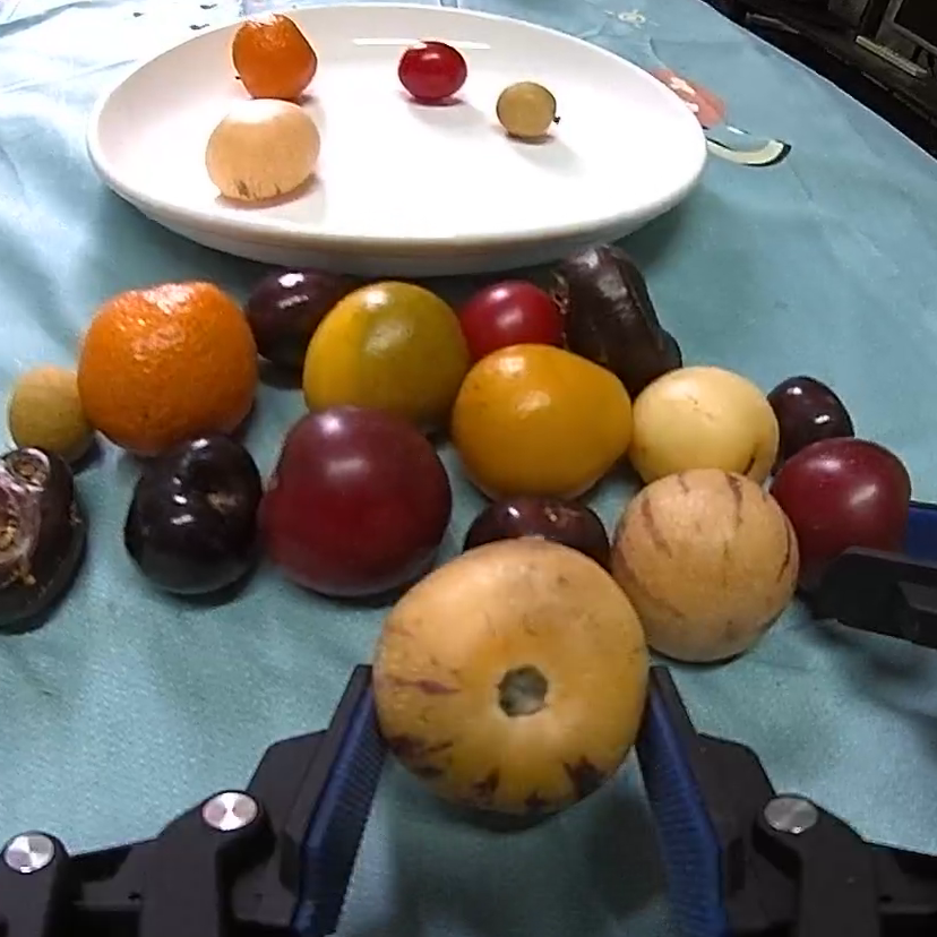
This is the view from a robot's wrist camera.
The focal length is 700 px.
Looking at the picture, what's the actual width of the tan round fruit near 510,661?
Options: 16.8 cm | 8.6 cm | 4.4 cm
4.4 cm
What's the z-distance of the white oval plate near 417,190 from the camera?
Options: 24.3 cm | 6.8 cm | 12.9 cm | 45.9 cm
24.3 cm
